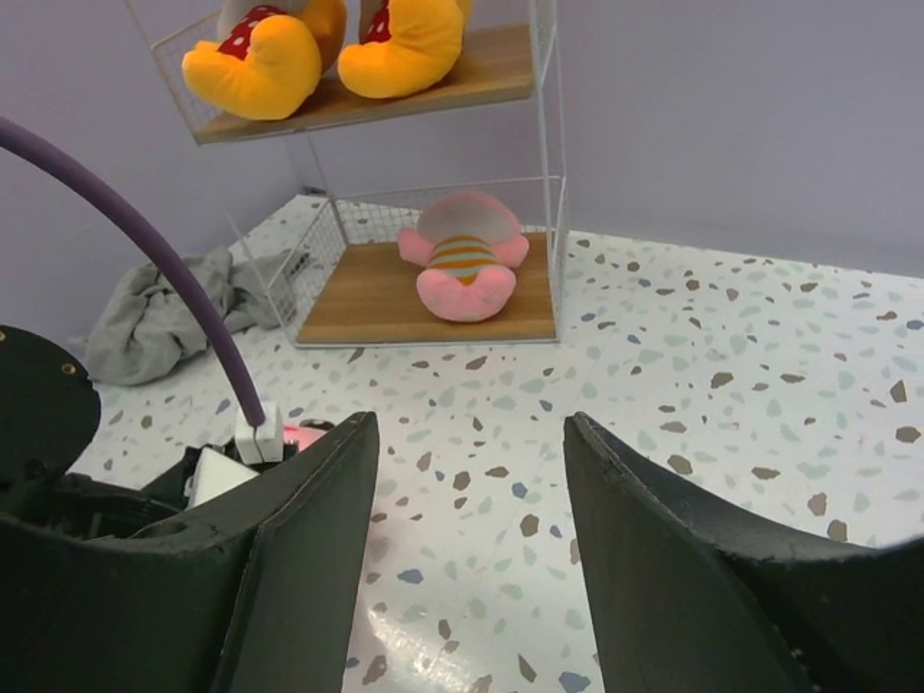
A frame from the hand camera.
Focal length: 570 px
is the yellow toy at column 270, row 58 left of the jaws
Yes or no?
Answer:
yes
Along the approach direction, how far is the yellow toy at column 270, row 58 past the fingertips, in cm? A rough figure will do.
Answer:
34 cm
